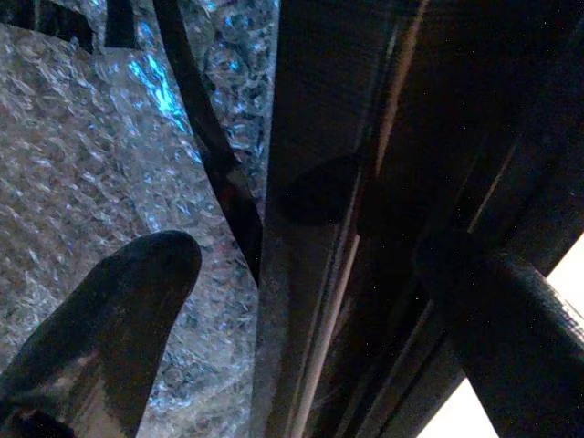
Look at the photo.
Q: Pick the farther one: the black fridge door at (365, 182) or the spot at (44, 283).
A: The spot at (44, 283), I'd say.
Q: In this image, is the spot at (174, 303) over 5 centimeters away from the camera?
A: Yes
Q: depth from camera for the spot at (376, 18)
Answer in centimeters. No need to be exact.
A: Close to 6 centimeters.
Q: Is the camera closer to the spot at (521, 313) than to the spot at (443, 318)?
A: Yes
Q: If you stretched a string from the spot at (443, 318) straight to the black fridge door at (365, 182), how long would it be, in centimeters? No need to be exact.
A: Approximately 4 centimeters.
